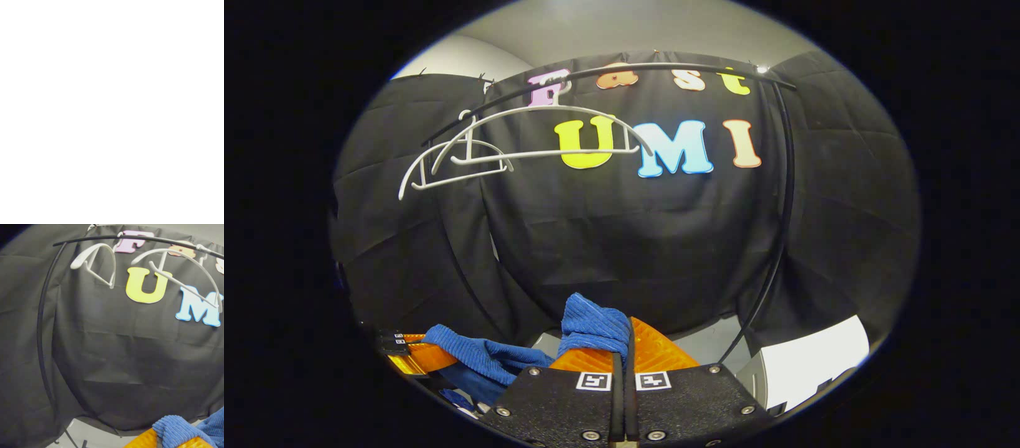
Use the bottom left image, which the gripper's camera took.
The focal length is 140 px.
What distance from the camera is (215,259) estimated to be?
0.905 meters

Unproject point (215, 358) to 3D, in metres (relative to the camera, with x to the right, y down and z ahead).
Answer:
(0.955, 0.221, 1.046)

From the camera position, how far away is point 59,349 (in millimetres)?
1227

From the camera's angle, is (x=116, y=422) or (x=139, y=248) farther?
(x=116, y=422)

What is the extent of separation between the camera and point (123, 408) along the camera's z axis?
4.107 ft

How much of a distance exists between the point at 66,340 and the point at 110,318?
430 mm

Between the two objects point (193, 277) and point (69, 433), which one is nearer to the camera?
point (193, 277)

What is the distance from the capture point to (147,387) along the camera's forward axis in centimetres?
117.2

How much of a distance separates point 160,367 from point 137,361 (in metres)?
0.214

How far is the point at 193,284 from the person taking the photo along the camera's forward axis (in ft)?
3.329

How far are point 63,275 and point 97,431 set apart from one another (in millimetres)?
1773

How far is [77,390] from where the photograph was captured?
4.303 ft

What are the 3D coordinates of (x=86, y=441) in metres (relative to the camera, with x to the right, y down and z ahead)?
(-0.421, 1.203, 1.117)

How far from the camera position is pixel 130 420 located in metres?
1.280

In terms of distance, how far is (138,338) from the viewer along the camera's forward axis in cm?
112.6

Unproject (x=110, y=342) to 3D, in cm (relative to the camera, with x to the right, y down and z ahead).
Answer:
(-1.5, 6.0, 116.5)

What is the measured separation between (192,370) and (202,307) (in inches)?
26.23

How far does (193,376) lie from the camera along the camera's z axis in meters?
1.097

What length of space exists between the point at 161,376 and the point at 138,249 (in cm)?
130.8

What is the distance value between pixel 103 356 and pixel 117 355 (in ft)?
0.403

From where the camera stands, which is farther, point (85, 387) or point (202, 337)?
point (85, 387)
